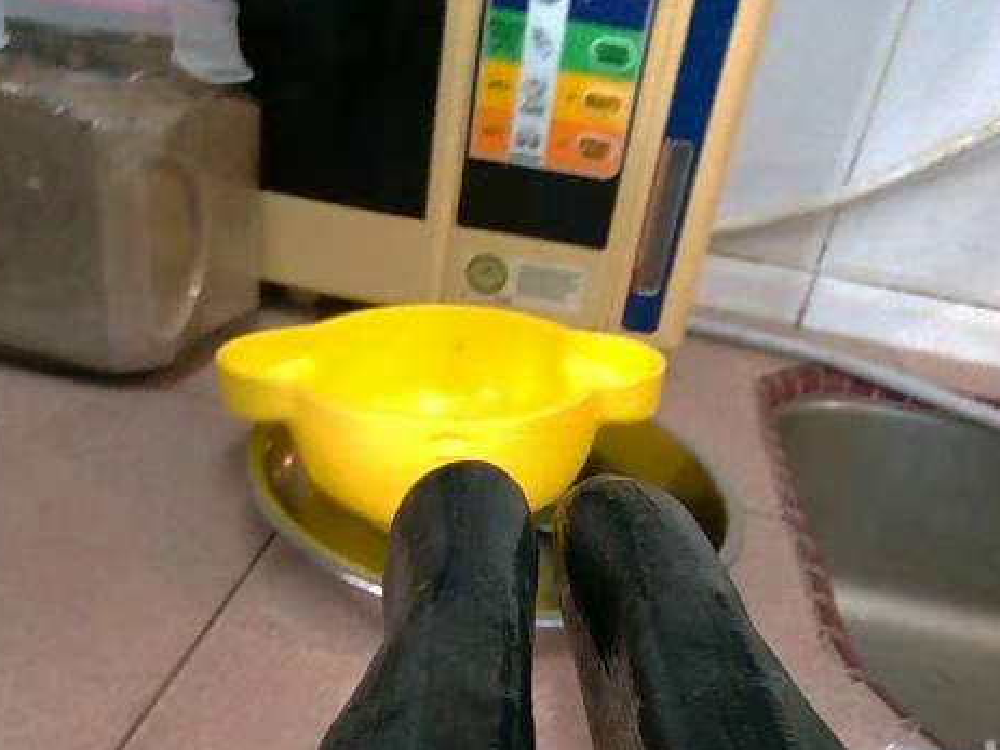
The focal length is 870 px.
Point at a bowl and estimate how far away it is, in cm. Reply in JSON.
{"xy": [433, 377], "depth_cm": 32.8}
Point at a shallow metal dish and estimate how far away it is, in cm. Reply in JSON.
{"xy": [653, 444], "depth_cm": 33.1}
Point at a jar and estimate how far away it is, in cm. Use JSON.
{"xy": [72, 128], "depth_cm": 29.6}
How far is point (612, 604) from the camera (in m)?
0.081
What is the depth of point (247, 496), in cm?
30.5
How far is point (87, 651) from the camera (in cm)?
23.1
